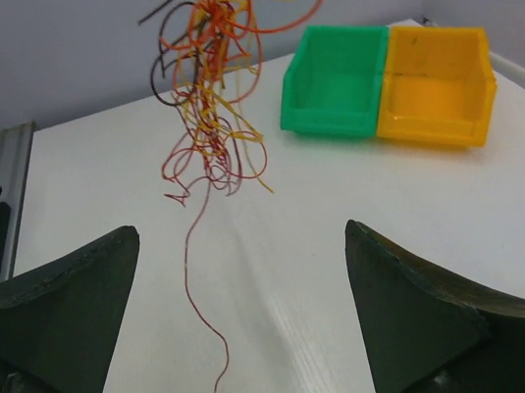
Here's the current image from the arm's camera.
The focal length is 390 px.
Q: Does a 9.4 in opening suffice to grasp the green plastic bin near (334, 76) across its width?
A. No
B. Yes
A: B. Yes
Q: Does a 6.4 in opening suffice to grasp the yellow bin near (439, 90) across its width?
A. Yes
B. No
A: A. Yes
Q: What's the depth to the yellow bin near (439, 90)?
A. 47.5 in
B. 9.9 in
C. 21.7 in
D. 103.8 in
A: C. 21.7 in
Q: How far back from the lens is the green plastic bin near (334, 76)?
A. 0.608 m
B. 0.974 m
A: A. 0.608 m
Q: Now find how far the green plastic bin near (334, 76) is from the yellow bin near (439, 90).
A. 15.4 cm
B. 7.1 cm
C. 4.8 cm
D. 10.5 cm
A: A. 15.4 cm
